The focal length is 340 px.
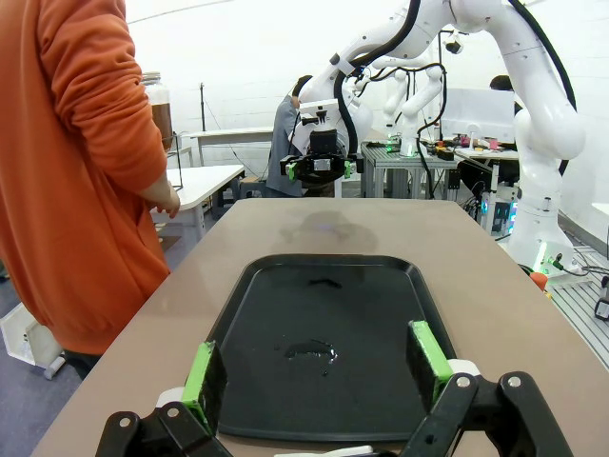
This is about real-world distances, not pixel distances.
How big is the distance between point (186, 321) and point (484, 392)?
38.5 cm

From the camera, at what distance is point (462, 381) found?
9.7 cm

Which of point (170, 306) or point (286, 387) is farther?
point (170, 306)

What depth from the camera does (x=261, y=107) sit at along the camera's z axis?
3.931 meters

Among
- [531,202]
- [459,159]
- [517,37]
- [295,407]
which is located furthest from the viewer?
[459,159]

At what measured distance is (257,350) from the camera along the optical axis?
361 mm

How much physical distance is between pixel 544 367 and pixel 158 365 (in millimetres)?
429

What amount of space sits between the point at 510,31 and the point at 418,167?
5.501 feet

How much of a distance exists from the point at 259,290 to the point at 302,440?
0.250 meters

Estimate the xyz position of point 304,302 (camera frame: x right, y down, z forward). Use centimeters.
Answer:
(-1.2, 7.2, 45.0)

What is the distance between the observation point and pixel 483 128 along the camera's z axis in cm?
216.1

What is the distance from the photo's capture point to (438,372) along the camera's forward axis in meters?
0.108

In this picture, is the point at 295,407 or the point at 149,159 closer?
the point at 295,407

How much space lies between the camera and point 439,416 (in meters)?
0.085

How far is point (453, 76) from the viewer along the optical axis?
10.671 ft

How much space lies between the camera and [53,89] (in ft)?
1.024

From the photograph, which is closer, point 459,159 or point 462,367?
point 462,367

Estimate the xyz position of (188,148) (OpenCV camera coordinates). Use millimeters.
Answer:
(-1379, -1095, 3496)

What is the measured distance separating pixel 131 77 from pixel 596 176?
3198mm

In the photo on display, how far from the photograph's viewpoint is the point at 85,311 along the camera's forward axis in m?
0.437

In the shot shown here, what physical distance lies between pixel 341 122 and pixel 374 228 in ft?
0.759

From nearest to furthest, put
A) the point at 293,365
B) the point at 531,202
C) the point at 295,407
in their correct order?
the point at 295,407 → the point at 293,365 → the point at 531,202

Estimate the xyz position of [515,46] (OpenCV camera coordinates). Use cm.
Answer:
(41.5, -41.6, 53.6)
